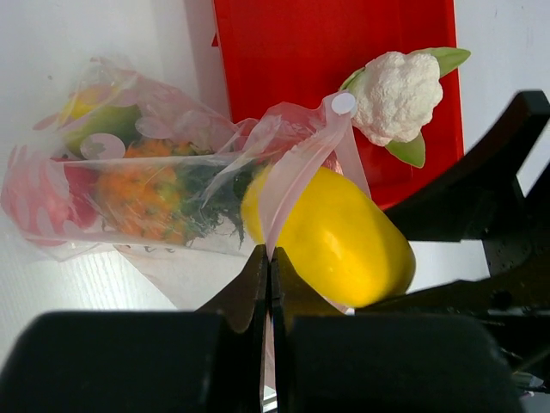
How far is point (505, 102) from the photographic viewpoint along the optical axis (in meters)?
0.553

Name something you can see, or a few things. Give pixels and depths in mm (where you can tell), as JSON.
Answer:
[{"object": "yellow-green fruit", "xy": [103, 125], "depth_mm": 329}, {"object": "pink zipper", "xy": [301, 163], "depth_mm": 160}, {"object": "orange pineapple", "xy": [146, 194]}, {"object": "white slider", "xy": [344, 103]}, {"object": "zip-top bag", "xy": [185, 159]}, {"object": "red fruit", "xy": [34, 198]}]

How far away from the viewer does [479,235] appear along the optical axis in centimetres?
20.2

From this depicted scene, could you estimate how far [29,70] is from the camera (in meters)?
0.333

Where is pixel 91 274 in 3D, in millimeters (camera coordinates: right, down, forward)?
(-204, 72, 366)

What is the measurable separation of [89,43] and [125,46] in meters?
0.034

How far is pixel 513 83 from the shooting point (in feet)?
1.821

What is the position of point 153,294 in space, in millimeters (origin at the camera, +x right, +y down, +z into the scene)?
(-143, 99, 390)

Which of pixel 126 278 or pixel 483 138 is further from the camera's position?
pixel 126 278

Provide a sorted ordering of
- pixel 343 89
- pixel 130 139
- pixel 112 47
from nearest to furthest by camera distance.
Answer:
pixel 130 139, pixel 112 47, pixel 343 89

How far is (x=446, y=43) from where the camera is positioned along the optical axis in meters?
0.415

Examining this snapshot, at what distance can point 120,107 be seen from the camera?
34.8 centimetres

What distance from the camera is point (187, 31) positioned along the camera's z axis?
0.379 metres

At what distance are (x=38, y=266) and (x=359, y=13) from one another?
0.496 meters

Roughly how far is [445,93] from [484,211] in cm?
29.5

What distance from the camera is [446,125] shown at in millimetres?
433

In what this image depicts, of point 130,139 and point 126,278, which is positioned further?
point 126,278

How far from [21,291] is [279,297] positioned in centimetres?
37.4
